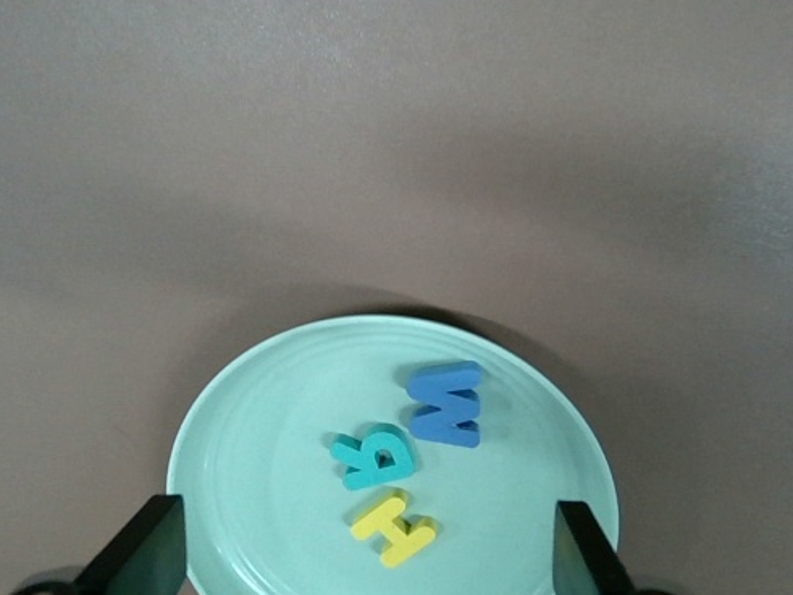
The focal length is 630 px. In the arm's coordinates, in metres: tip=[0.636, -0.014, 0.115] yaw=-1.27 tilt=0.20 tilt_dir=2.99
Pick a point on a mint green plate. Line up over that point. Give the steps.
Mint green plate: at (306, 594)
Spot straight below the gripper: (409, 367)
Error right in the picture ≈ -0.054 m
Error up in the picture ≈ -0.124 m
Picture right, in the arm's axes = (cos(yaw), sin(yaw)) = (cos(-1.27), sin(-1.27)) = (0.296, -0.955)
Picture up, in the arm's axes = (-sin(yaw), cos(yaw)) = (0.955, 0.296)
Move = error right * picture right + error up * picture up = -0.054 * (0.296, -0.955) + (-0.124) * (0.955, 0.296) = (-0.134, 0.015) m
Goal = tip + move = (0.636, -0.014) + (-0.134, 0.015) = (0.502, 0.001) m
Distance to move = sqrt((-0.134)^2 + 0.015^2) = 0.135 m
Already lined up (within 0.02 m)? 0.135 >= 0.02, so no
